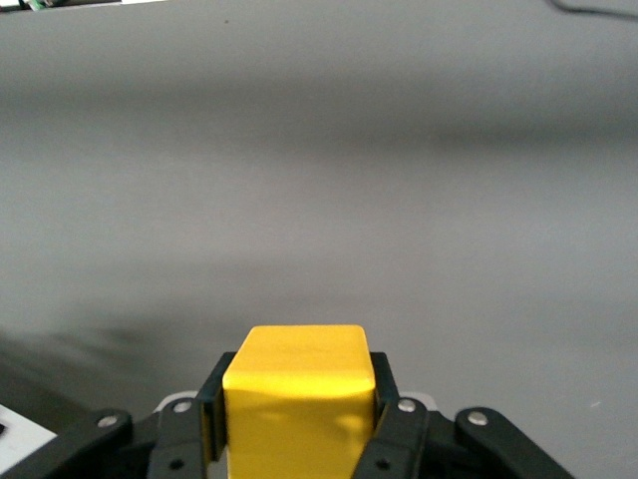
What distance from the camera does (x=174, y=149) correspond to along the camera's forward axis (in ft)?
1.651

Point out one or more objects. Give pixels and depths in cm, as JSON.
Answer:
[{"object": "block", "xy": [299, 394], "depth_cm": 11.9}]

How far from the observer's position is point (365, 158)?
0.471m

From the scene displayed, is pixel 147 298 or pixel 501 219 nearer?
pixel 501 219

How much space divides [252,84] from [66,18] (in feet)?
0.876

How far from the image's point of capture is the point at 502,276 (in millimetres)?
468

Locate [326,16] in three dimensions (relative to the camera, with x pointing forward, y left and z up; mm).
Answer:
(455, -6, 266)

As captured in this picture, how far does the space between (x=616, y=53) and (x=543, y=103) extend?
0.087m

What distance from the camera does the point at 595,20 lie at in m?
0.418

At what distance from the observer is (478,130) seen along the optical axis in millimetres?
449

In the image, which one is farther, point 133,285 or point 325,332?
point 133,285

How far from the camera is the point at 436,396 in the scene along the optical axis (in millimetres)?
501

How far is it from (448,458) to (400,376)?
0.425 metres

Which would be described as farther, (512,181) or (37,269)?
(37,269)

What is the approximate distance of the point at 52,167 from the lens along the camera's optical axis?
20.93 inches

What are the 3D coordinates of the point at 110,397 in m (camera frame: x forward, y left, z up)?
(0.572, 0.316, -0.234)

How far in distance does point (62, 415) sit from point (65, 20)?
568 millimetres

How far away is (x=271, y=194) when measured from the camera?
494 millimetres
